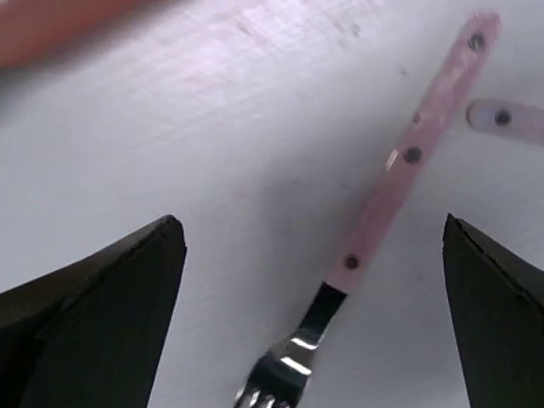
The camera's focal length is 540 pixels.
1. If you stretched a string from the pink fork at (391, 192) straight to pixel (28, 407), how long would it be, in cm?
15.3 cm
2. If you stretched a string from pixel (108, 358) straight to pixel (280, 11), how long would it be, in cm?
13.9 cm
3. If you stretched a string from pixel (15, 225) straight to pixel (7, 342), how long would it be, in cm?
16.8 cm
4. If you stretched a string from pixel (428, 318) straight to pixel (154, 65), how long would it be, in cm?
14.8 cm
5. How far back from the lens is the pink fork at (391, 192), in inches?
8.1 in or so.
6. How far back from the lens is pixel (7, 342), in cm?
Depth: 7.5 cm.
